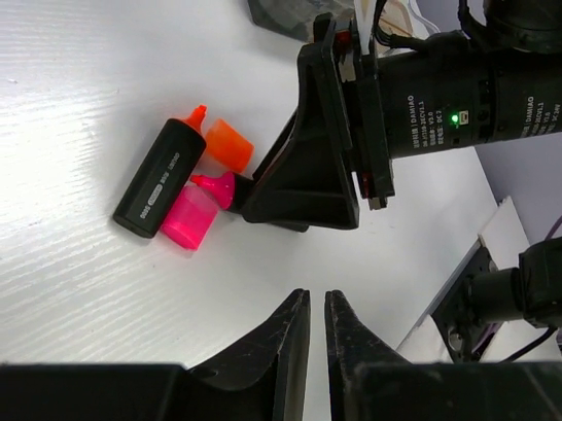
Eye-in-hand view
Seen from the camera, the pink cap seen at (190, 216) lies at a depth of 239 millimeters.
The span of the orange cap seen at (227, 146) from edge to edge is 32 millimeters.
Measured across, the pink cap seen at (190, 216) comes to 24 millimeters.
